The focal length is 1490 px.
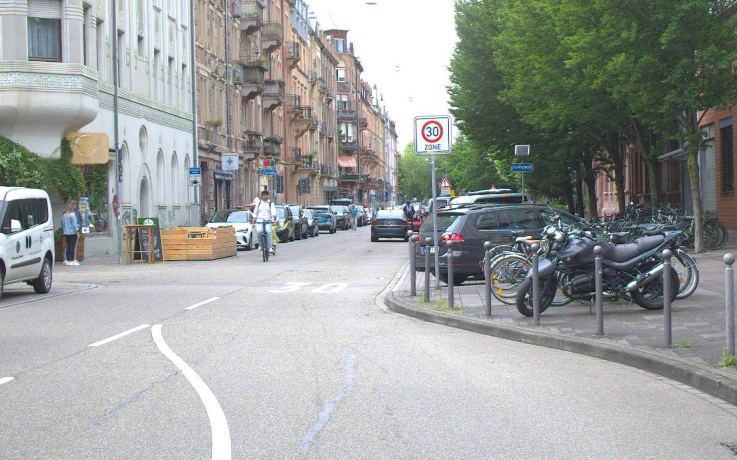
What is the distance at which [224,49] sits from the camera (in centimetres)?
7023

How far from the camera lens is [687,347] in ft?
47.9

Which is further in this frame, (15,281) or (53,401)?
(15,281)

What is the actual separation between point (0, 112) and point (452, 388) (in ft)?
97.6

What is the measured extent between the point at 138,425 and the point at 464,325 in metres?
8.78

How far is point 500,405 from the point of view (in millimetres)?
11545

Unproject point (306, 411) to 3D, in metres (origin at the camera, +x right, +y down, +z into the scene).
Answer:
(-0.47, 1.36, 11.22)

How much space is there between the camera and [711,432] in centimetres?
1023

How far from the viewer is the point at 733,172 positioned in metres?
50.1

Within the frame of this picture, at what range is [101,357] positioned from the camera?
50.2ft

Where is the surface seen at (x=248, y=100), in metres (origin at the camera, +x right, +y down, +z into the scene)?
(-6.12, -6.55, 75.91)

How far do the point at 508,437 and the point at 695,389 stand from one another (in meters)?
3.23

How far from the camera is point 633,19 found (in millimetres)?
33977

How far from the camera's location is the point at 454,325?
1905 cm

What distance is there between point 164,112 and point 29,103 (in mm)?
14765

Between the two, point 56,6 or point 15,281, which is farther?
point 56,6

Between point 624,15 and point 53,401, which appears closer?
point 53,401

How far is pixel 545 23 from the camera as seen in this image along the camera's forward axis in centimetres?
4200

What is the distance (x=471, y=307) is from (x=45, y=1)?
23736 mm

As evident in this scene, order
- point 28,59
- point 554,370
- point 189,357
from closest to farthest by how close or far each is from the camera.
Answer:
point 554,370, point 189,357, point 28,59

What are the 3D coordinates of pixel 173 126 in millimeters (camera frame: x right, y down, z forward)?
(-7362, -3895, 56404)

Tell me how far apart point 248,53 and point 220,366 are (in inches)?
2472

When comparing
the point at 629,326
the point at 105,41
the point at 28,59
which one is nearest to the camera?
the point at 629,326
